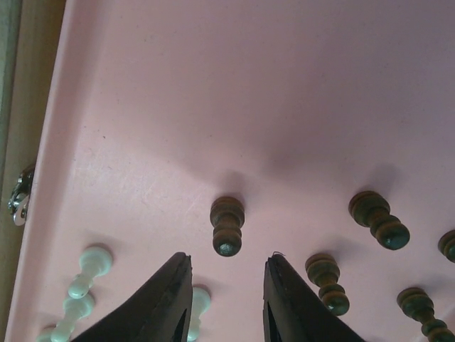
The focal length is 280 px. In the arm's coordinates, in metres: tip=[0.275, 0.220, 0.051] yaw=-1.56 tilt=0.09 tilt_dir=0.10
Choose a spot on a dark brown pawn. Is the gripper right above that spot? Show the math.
Dark brown pawn: pixel (368, 208)
Spot straight below the gripper: (231, 246)
Offset right in the picture ≈ 0.058 m
Offset up in the picture ≈ 0.008 m
Picture right, in the arm's axes = (cos(yaw), sin(yaw)) = (cos(-1.56), sin(-1.56)) = (0.011, -1.000)
Picture up, in the arm's axes = (-sin(yaw), cos(yaw)) = (1.000, 0.011)
Move = offset right * picture right + offset up * picture up = 0.058 * (0.011, -1.000) + 0.008 * (1.000, 0.011) = (0.009, -0.058) m
Target = tip + move = (0.275, 0.220) + (0.009, -0.058) = (0.284, 0.162) m
Distance to move = sqrt(0.009^2 + (-0.058)^2) = 0.059 m
Lined up (within 0.02 m)? 0.059 >= 0.02, so no
